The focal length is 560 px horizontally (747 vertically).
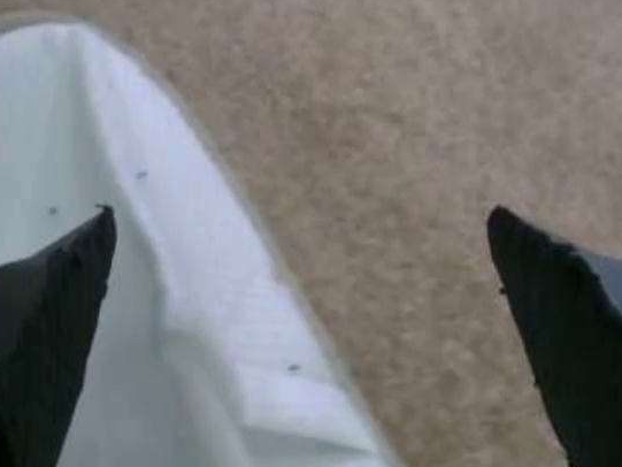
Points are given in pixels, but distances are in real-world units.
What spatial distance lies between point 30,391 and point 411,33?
0.299 metres

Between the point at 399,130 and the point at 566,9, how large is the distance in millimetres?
246

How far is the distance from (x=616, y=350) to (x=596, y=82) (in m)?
0.362

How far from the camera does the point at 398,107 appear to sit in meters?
0.301

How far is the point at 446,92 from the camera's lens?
328 millimetres

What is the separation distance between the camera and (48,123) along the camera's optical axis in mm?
173

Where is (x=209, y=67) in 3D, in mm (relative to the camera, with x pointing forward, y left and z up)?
(256, 47, 57)

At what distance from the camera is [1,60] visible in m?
0.177

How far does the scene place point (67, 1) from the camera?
240 millimetres

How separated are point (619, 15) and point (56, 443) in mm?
531

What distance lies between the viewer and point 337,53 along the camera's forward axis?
30.3 centimetres

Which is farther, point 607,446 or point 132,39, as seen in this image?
point 132,39

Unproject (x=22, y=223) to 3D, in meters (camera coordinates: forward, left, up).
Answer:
(0.159, 0.086, 0.002)

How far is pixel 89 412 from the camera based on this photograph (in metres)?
0.142

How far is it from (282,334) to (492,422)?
95 millimetres

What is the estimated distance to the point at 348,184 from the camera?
0.256m

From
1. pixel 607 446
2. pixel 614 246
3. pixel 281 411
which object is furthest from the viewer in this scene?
pixel 614 246

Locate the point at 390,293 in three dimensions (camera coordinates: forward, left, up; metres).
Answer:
(0.234, -0.032, -0.019)

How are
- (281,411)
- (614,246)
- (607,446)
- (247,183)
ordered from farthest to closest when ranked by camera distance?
(614,246) → (247,183) → (281,411) → (607,446)

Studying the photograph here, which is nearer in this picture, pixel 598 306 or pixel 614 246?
pixel 598 306

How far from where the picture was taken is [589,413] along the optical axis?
0.346 ft

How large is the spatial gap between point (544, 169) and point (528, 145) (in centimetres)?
1.4

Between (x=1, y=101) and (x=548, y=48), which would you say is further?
(x=548, y=48)
